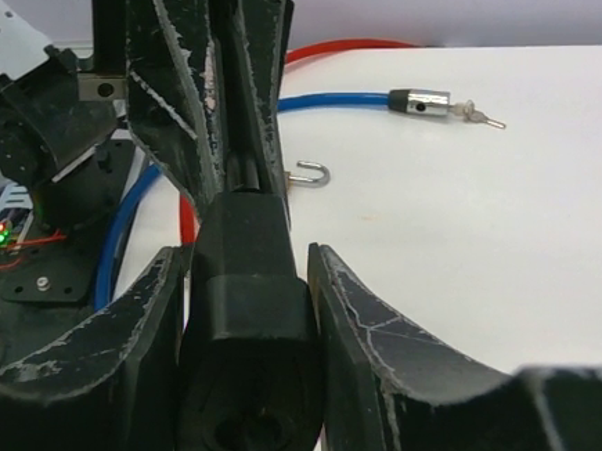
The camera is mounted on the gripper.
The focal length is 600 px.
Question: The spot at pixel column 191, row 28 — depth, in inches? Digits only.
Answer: 6.8

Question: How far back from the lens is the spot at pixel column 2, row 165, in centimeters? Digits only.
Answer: 43.3

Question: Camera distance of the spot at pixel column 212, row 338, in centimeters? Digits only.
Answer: 10.2

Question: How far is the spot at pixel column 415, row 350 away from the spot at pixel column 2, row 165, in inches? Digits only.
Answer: 16.8

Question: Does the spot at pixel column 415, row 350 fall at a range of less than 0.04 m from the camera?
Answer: Nope.

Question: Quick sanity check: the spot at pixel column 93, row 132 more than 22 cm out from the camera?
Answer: Yep.

